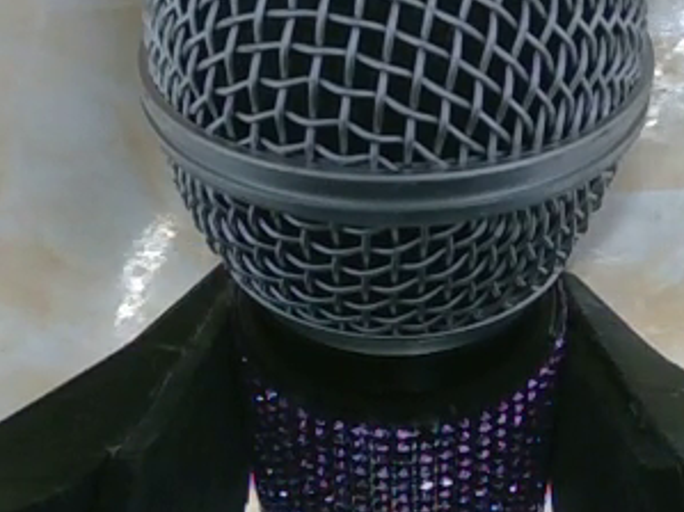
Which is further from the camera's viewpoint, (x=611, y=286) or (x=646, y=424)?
(x=611, y=286)

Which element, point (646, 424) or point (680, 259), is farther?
point (680, 259)

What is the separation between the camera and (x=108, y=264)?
15.6 centimetres

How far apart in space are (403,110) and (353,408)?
0.040m

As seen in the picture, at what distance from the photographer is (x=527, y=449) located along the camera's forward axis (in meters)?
0.117

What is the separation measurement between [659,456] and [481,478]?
0.118 ft

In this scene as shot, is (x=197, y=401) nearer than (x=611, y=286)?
Yes

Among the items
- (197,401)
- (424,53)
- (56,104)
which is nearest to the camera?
(424,53)

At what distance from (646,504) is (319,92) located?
0.043m

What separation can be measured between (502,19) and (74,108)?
79 millimetres

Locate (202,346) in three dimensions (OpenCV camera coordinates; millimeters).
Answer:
(-15, 10, 111)

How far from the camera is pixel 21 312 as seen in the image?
6.45 inches

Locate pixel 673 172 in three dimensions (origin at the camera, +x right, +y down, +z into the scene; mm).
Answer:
(47, -12, 136)

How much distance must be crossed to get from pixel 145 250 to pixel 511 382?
67mm

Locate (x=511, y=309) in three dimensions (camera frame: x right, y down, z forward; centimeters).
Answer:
(1.7, 0.5, 9.9)

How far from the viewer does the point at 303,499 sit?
0.395ft

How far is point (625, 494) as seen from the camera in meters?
0.089

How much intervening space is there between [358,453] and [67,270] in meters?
0.068

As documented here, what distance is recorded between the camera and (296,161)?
81 millimetres

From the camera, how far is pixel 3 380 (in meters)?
0.174

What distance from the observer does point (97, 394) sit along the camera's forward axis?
9.8 cm

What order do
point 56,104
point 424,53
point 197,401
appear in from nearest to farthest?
point 424,53, point 197,401, point 56,104

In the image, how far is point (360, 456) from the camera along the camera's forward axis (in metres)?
0.109
